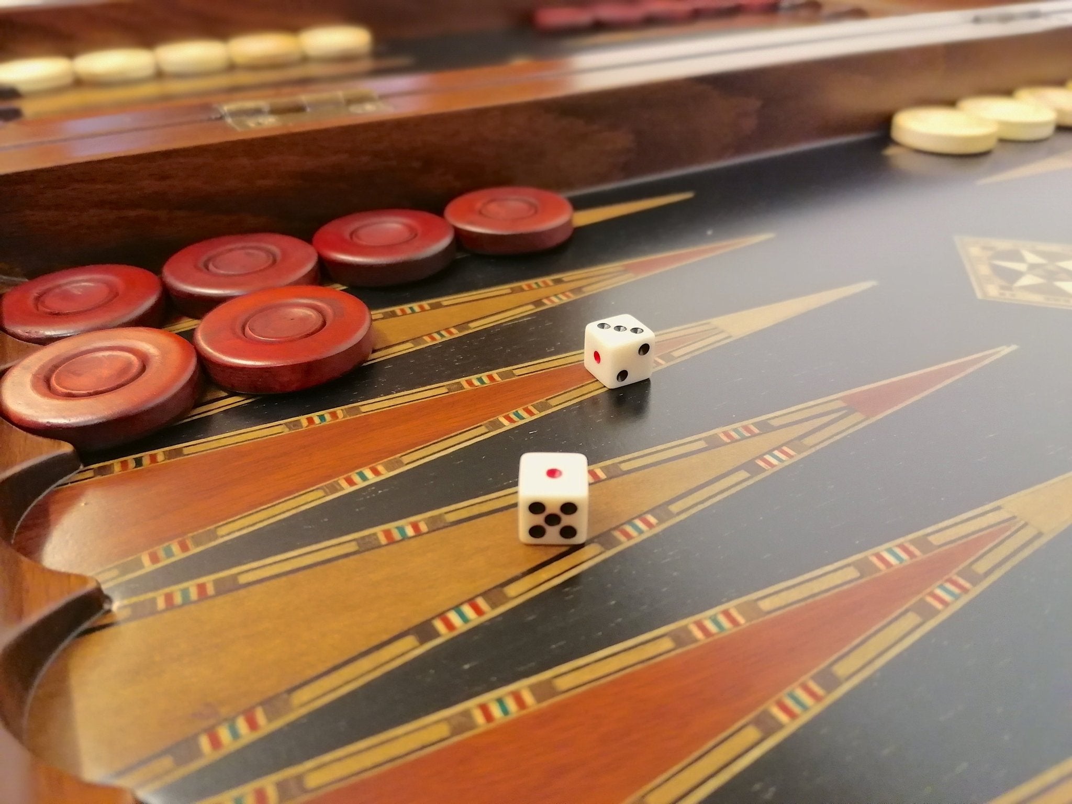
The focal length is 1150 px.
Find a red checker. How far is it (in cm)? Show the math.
Position in the image: (284, 339)
Edge pixels: (198, 352), (370, 326)
Span in the image = sqrt((370 - 198)^2 + (352 - 326)^2) = 174 px
Physical span: about 3.3 cm
Distance from the camera = focal length * physical span / span in the image = 1150 * 3.3 / 174 = 21.8 cm
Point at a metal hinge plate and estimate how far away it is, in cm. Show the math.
Position in the image: (300, 108)
Edge pixels: (223, 117), (386, 102)
Span in the image = sqrt((386 - 223)^2 + (117 - 102)^2) = 164 px
Physical span: about 3.8 cm
Distance from the camera = focal length * physical span / span in the image = 1150 * 3.8 / 164 = 26.6 cm
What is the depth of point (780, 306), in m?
0.25
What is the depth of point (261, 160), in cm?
25.1
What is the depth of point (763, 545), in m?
0.18
